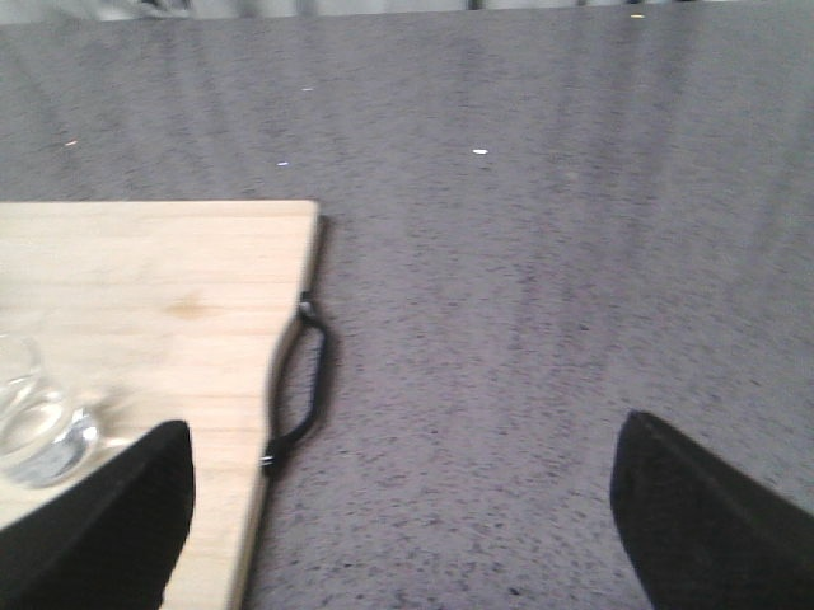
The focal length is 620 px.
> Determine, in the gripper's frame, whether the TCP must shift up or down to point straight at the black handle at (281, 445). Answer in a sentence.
Move down.
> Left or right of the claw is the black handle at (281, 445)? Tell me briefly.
Left, judging by the image.
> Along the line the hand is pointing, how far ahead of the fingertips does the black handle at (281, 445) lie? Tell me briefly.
Roughly 161 mm ahead of the tips.
